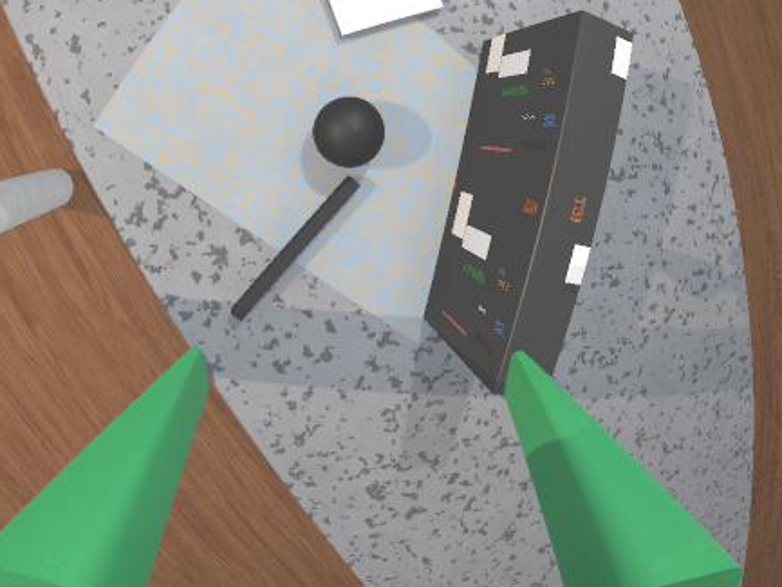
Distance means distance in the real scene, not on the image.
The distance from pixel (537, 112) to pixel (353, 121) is 13 cm.
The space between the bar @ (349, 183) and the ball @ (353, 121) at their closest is 1 cm.
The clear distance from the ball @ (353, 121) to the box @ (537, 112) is 8 cm.
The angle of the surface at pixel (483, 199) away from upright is 0°.
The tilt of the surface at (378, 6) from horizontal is 0°.
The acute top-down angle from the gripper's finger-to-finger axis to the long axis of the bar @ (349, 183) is 48°.
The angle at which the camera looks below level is 67°.
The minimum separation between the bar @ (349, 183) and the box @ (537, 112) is 9 cm.
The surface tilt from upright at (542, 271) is 90°.
